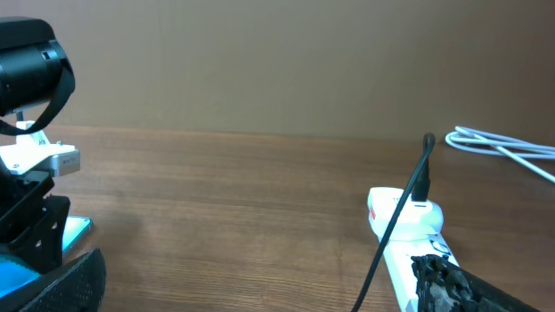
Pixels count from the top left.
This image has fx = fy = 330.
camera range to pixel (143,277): 31.2 centimetres
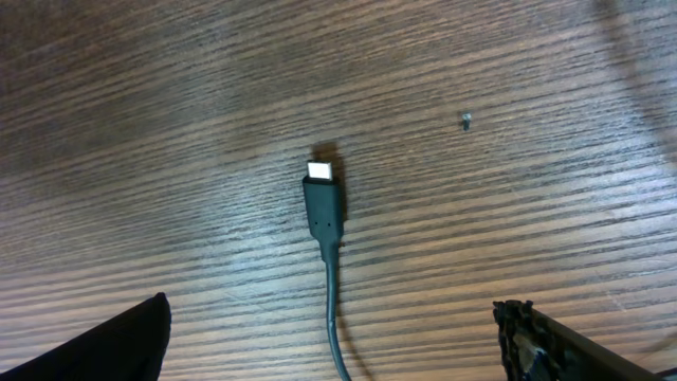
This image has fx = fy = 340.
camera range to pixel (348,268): 13.5 centimetres
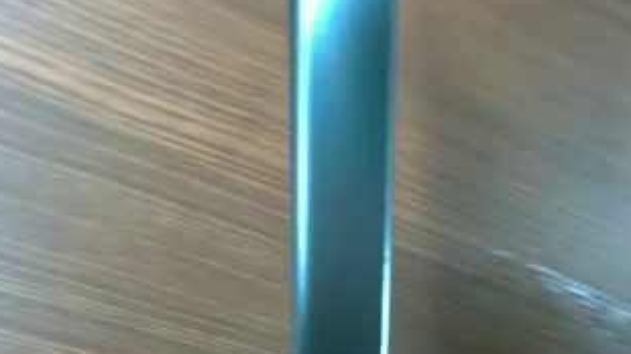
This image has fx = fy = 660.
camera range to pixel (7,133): 21.6 centimetres
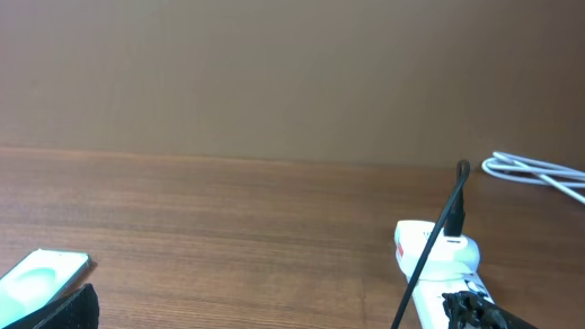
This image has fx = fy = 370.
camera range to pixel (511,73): 57.1 centimetres
